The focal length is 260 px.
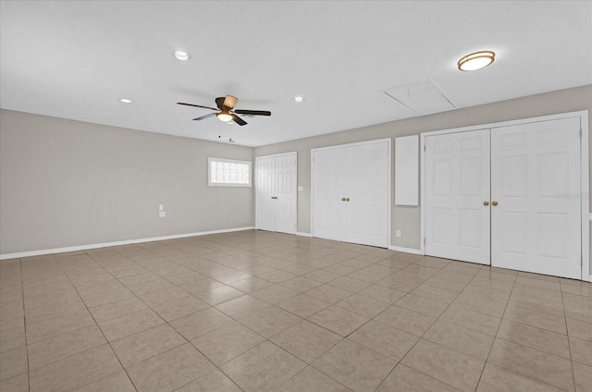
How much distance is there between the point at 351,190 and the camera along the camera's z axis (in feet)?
18.8

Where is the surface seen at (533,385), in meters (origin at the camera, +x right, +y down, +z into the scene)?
(1.43, 1.14, 1.57)

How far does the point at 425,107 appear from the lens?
4.25 meters

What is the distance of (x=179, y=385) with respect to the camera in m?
1.54

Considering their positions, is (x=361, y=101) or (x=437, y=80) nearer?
(x=437, y=80)

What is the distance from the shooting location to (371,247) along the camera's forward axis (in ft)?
17.5

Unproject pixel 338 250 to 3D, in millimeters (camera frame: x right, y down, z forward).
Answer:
(826, 1062, 5098)

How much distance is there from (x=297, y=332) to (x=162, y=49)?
9.64 ft

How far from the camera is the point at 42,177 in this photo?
185 inches

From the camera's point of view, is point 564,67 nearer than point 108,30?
No

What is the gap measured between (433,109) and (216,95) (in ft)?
11.4

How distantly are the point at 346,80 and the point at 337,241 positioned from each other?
11.9ft

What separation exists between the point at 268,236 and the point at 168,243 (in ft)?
7.70

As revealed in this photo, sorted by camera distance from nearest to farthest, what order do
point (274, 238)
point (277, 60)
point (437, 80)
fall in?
point (277, 60)
point (437, 80)
point (274, 238)

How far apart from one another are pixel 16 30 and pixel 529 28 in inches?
175

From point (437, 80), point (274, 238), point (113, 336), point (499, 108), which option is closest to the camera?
point (113, 336)

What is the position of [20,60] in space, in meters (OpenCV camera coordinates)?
(-2.95, -1.45, 2.79)

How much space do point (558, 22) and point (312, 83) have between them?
232 centimetres

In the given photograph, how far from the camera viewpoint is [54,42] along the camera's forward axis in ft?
8.09

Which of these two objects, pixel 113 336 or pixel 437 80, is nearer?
pixel 113 336

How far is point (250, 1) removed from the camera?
192 cm

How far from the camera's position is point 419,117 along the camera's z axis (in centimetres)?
472

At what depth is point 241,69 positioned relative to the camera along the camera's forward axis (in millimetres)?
3002
